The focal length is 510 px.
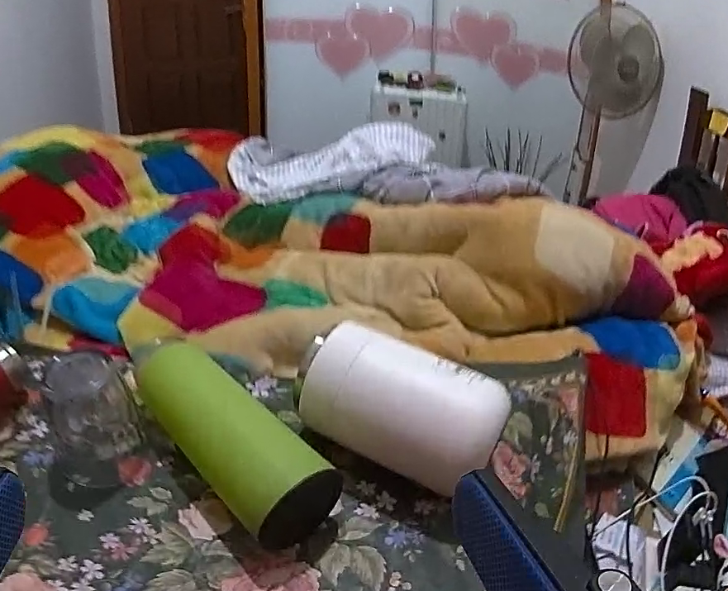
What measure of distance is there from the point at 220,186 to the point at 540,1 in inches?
67.80

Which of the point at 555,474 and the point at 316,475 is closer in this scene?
the point at 316,475

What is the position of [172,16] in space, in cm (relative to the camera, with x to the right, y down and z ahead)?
(-96.1, -158.0, 240.1)

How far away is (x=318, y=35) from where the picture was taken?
196.7 cm

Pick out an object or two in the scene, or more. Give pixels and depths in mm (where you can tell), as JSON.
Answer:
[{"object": "green bottle", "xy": [234, 439], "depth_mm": 297}, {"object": "glass", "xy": [89, 418]}, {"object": "white tumbler", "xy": [403, 406], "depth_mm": 317}, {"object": "patchwork quilt", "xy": [267, 265], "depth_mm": 766}]

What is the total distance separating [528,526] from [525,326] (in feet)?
2.047

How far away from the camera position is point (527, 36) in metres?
1.943

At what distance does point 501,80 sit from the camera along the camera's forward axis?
2.041 m

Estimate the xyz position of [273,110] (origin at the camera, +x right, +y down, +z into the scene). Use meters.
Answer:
(-0.362, -0.815, 2.121)

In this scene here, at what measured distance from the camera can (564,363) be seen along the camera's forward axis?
1.917 feet

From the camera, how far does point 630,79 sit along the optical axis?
1.518 metres

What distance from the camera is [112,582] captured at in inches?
9.93

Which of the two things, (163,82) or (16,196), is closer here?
(16,196)

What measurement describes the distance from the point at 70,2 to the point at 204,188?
2.038 m

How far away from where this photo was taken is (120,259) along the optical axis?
788mm

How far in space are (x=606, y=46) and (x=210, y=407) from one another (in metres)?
1.777

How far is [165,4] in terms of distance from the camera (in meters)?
2.362

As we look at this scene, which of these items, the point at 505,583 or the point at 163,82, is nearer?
the point at 505,583
